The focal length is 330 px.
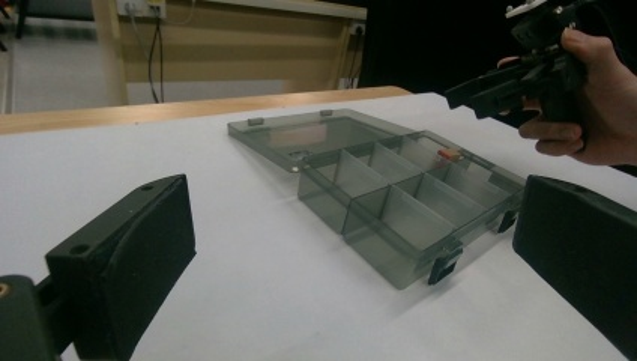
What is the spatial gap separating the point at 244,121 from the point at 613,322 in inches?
14.71

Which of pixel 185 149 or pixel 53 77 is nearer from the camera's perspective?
pixel 185 149

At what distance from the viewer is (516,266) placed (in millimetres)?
274

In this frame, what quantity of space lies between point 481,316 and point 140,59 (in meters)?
1.541

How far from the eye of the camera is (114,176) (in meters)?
0.281

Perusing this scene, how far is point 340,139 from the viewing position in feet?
1.354

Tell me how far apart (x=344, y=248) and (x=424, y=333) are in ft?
0.266

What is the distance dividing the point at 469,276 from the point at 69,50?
3.407 metres

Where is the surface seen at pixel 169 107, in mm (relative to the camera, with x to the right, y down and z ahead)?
(-214, -104, 469)

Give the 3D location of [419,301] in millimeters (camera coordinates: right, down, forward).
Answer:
(72, 85, 225)

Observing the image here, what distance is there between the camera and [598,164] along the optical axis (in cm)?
33.8

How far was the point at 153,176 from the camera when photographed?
0.291 metres

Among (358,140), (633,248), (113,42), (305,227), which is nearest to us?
(633,248)

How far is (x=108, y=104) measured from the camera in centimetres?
188.5

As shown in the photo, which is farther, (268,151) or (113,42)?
(113,42)

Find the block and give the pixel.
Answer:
(448, 154)

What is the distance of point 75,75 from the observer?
2.230m

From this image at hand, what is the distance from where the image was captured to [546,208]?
84 mm
